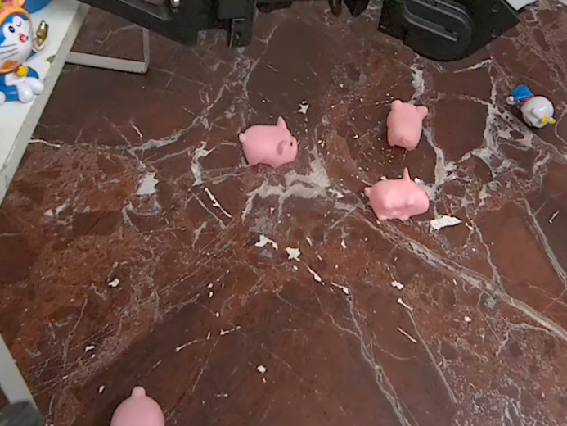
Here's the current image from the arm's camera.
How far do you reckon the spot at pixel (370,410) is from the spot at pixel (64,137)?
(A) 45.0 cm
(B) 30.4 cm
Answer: B
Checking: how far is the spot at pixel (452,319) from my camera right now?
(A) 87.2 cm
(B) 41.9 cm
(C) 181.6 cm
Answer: B
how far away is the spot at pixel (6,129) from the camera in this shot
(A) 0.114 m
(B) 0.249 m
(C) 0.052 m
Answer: B
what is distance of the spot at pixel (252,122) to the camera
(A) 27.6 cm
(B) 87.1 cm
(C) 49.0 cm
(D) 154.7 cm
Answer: C
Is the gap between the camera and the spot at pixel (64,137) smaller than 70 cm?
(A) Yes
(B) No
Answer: A
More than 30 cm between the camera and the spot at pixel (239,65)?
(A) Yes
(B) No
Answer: A
